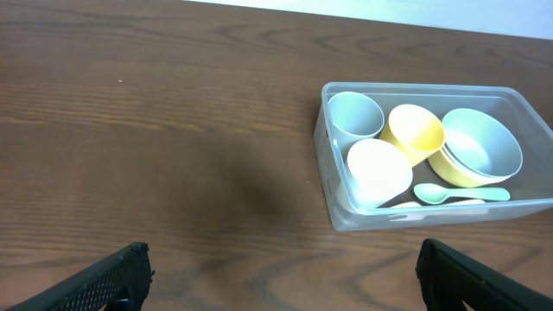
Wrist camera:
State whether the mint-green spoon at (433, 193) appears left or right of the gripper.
right
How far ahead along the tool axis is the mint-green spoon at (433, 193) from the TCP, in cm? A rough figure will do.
about 27 centimeters
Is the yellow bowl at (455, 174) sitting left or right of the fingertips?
right
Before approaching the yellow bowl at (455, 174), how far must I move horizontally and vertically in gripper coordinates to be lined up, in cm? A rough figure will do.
25 centimeters right and 12 centimeters down
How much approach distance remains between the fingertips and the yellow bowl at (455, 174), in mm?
about 269 millimeters
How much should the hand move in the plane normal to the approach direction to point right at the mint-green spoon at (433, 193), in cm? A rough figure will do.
22 centimeters right and 15 centimeters down
